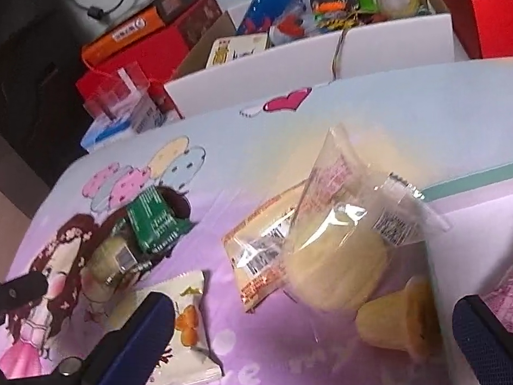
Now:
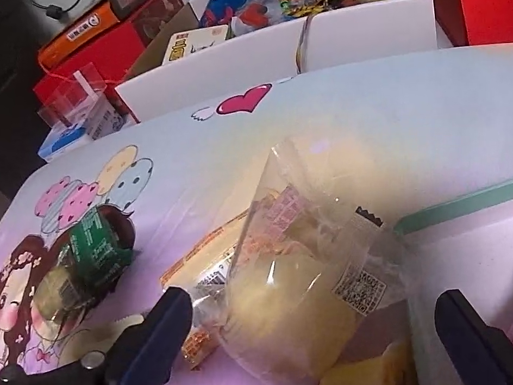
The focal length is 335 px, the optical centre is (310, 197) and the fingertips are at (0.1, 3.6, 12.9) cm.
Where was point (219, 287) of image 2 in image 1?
[281, 239]
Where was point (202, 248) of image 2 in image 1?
[262, 211]
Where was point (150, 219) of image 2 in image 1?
[204, 197]
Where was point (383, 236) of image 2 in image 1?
[410, 194]
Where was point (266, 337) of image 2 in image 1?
[315, 280]
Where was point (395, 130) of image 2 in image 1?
[416, 127]
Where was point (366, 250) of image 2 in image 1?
[397, 203]
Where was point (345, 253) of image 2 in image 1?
[380, 205]
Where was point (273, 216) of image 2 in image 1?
[325, 182]
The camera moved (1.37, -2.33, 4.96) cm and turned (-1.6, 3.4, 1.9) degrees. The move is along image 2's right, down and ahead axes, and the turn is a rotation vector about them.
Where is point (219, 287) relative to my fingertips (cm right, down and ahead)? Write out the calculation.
In image 1: (281, 239)
Lens distortion: small
With the camera's turn undone = (281, 239) rotated by (1.6, -3.4, -1.9) degrees = (262, 231)
Disparity in y = 231 - 287 = -56 px
Pixels from centre = 231 - 197 = 34 px
Depth = (focal length · move down - pixels from centre · move ahead) / disparity = (335 · (-2.33) - 34 · 4.96) / (-56) = (-780.55 - 168.64) / (-56) = -949.19 / (-56) = 16.9 cm
Right of the camera ≈ -4.8 cm
Down from the camera ≈ 4.8 cm
From the fingertips = (right, down, depth) - fingertips = (-4.8, 4.8, 16.9) - (0.1, 3.6, 12.9) = (-4.9, 1.2, 4.0) cm
Between the fingers? no
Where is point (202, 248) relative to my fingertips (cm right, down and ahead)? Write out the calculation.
In image 1: (262, 211)
Lens distortion: small
With the camera's turn undone = (262, 211) rotated by (1.6, -3.4, -1.9) degrees = (242, 204)
Disparity in y = 204 - 248 = -44 px
Pixels from centre = 204 - 197 = 7 px
Depth = (focal length · move down - pixels from centre · move ahead) / disparity = (335 · (-2.33) - 7 · 4.96) / (-44) = (-780.55 - 34.72) / (-44) = -815.27 / (-44) = 18.5 cm
Right of the camera ≈ -6.2 cm
Down from the camera ≈ 3.0 cm
From the fingertips = (right, down, depth) - fingertips = (-6.2, 3.0, 18.5) - (0.1, 3.6, 12.9) = (-6.3, -0.6, 5.6) cm
Between the fingers? no
